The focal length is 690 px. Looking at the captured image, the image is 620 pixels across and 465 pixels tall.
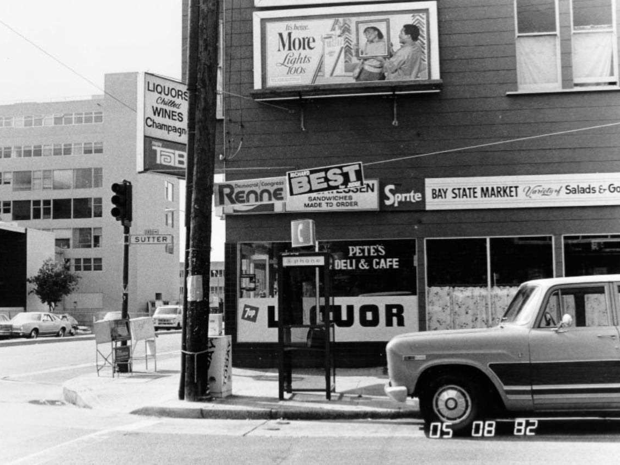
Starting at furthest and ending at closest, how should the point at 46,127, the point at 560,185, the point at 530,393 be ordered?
the point at 46,127, the point at 560,185, the point at 530,393

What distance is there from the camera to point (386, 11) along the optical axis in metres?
13.9

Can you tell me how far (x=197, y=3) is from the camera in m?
11.1

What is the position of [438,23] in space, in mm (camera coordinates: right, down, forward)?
(2583, -4201, 13872)

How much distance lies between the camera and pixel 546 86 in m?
13.8

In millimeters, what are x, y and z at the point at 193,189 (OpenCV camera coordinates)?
(-1856, -684, 10886)

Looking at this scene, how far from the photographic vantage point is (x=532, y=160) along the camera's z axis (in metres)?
13.6

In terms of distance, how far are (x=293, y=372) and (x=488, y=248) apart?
4532 millimetres

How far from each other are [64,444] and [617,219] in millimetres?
10699

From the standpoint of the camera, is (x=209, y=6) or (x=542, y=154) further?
(x=542, y=154)

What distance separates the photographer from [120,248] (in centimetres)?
6114

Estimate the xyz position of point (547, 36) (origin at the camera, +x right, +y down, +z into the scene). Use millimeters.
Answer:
(4753, -3932, 13821)

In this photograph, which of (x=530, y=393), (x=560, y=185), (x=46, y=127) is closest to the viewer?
(x=530, y=393)

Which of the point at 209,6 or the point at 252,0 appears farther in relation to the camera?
the point at 252,0

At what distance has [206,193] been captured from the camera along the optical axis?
10.7 meters

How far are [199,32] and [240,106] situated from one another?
11.9 feet

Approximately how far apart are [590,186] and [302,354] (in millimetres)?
6498

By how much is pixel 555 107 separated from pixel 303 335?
701 cm

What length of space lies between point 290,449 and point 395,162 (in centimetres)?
769

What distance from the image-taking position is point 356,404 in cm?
991

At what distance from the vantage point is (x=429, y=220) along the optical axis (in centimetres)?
1371

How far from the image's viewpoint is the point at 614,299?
8.07 meters
